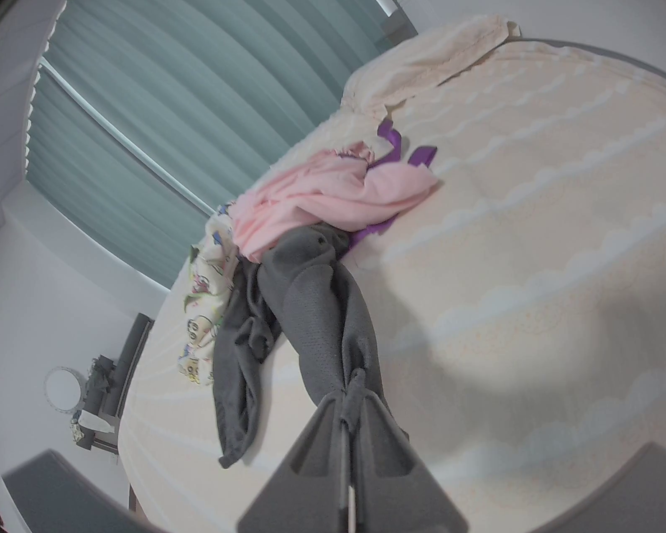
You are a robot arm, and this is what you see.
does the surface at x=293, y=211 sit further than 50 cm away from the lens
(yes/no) no
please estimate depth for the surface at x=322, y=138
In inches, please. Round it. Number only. 24
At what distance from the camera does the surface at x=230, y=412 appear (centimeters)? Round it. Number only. 18
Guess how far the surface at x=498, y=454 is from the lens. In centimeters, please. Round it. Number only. 6
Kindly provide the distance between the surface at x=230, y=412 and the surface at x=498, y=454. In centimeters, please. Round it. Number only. 23
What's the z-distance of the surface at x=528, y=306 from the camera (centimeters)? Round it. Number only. 9
